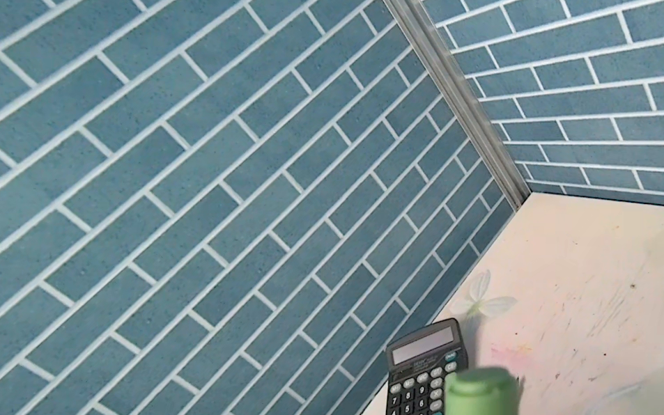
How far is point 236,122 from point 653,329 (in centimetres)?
53.4

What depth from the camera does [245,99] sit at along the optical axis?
2.095 feet

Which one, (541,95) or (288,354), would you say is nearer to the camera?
(541,95)

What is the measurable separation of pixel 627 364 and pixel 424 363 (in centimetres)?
26.1

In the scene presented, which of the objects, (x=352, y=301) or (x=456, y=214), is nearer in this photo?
(x=352, y=301)

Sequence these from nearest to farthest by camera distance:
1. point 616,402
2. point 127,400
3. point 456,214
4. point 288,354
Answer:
point 616,402, point 127,400, point 288,354, point 456,214

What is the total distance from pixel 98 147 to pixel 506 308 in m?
0.501

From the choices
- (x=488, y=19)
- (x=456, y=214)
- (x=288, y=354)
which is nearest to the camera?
(x=488, y=19)

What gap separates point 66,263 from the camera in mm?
595

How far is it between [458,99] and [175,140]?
38.9cm

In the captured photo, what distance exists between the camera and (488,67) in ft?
2.127

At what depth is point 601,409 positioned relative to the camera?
1.340 feet

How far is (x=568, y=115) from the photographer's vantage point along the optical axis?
1.891ft

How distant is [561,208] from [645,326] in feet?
0.859

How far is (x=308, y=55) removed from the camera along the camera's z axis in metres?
0.660

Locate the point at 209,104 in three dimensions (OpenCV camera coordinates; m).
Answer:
(-0.131, -0.111, 0.626)

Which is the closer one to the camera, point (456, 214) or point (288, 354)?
point (288, 354)

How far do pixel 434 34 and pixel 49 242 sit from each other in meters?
0.517

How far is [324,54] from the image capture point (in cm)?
66.7

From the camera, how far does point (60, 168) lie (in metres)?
0.586

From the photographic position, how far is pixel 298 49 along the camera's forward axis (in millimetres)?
656

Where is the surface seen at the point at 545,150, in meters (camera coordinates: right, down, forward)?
(0.324, -0.082, 0.665)

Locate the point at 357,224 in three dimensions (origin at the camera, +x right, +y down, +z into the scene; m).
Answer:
(0.042, 0.025, 0.704)
